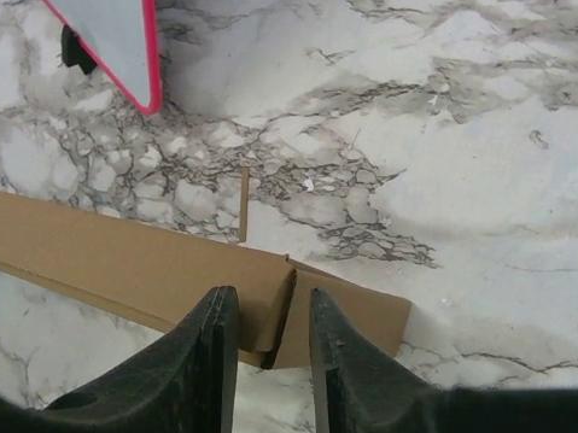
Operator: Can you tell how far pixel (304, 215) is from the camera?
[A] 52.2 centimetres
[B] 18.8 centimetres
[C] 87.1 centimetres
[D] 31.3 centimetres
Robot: D
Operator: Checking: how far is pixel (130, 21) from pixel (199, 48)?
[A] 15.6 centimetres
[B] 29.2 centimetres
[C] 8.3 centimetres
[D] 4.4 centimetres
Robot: C
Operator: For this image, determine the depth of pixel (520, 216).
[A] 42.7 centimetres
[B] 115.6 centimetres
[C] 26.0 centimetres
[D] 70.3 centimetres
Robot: C
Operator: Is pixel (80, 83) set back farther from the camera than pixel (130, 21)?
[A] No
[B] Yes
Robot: B
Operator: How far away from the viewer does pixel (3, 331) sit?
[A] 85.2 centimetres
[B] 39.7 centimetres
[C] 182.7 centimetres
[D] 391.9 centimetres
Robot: B
